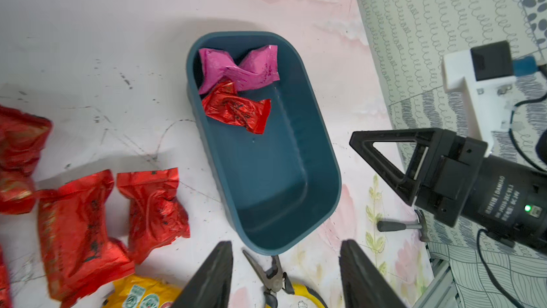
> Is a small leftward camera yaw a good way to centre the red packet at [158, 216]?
Yes
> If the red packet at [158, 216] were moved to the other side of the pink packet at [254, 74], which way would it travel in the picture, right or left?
Right
